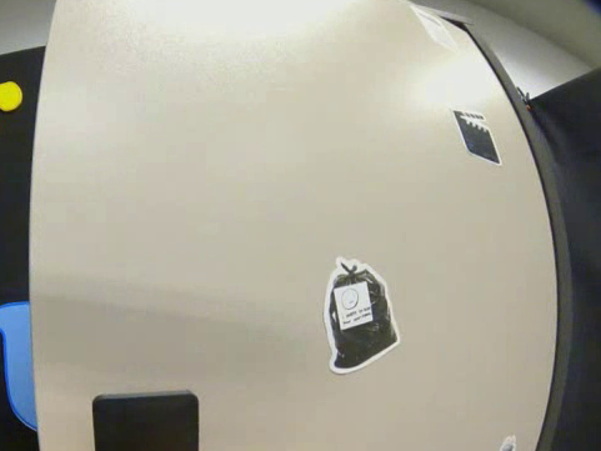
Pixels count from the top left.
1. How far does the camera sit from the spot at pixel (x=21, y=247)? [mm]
I'd say 677 millimeters.
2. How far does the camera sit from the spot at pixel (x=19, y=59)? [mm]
I'd say 803 millimeters.
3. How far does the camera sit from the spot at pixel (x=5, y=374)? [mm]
I'd say 587 millimeters.
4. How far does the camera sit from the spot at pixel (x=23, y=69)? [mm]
I'd say 795 millimeters.
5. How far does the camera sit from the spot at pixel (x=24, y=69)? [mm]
I'd say 795 millimeters.
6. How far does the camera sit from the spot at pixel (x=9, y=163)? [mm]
I'd say 722 millimeters.
